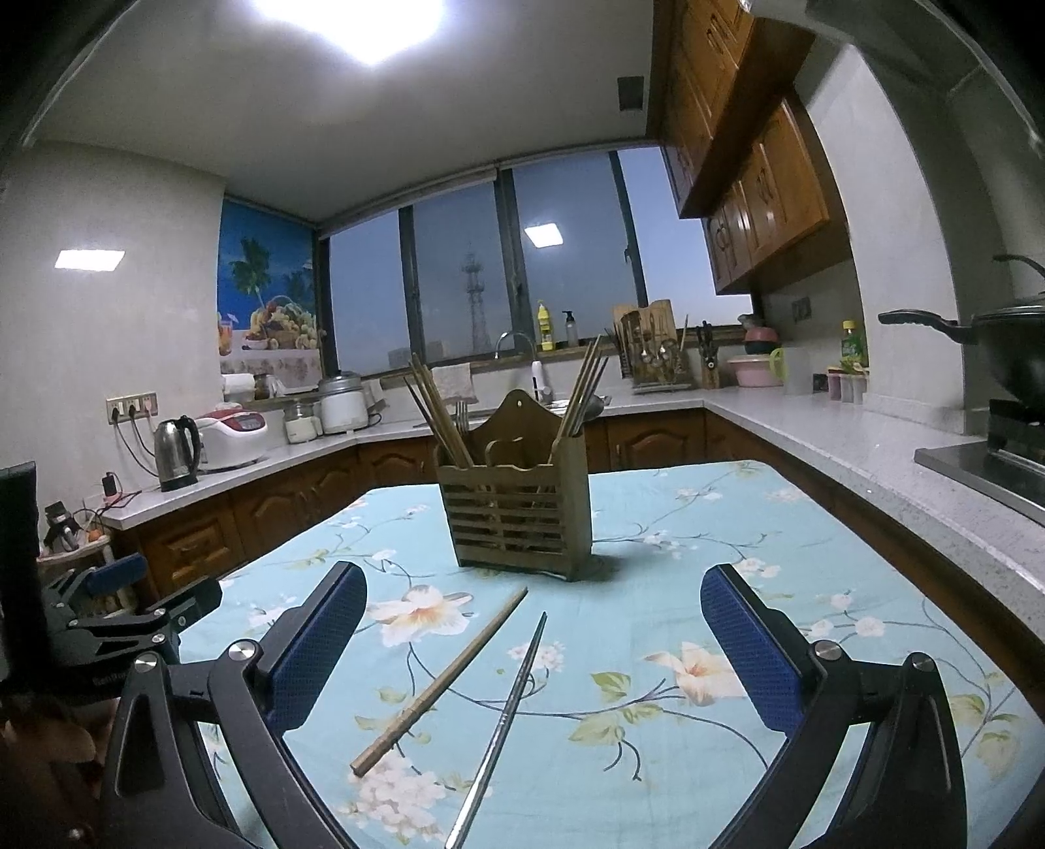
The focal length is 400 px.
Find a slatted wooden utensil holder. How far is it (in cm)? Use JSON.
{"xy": [520, 511], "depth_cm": 38.6}
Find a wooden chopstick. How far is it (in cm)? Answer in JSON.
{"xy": [458, 664], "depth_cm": 26.2}
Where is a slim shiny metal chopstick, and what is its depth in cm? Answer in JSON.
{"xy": [477, 791], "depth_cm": 15.0}
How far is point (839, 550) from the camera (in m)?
0.305
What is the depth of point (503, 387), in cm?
203.2
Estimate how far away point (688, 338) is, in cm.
170.0
